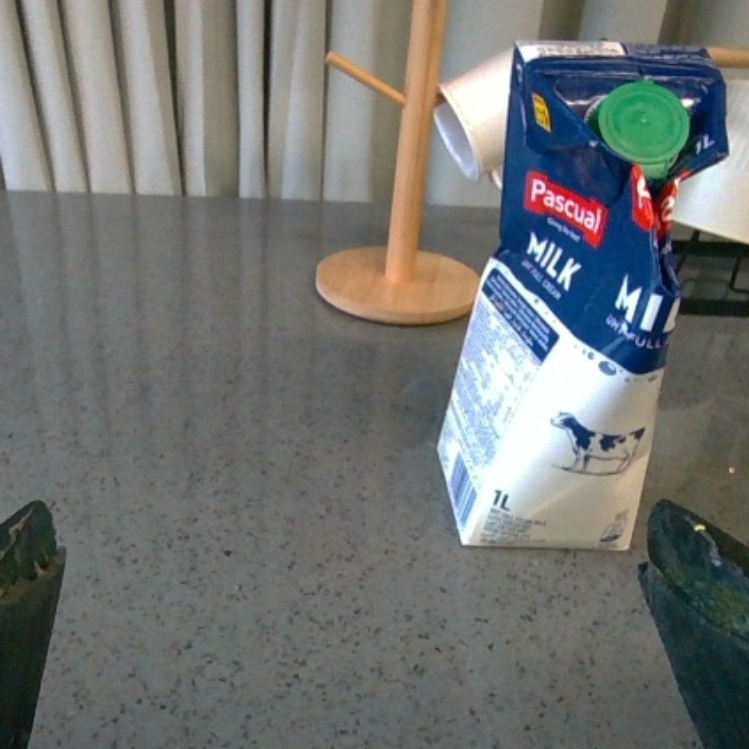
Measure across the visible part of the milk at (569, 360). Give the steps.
Actual span: about 19.5 cm
Edge pixels: (534, 545), (630, 48)
Span in pixels = sqrt((630 - 534)^2 + (545 - 48)^2) = 506 px
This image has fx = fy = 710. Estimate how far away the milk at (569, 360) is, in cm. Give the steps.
Distance from the camera = focal length * actual span / span in pixels = 710 * 19.5 / 506 = 27.4 cm
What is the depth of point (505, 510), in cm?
28.6
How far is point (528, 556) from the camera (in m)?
0.303
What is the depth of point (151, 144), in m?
0.712
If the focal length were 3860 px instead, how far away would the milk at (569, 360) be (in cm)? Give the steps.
Distance from the camera = focal length * actual span / span in pixels = 3860 * 19.5 / 506 = 148.8 cm
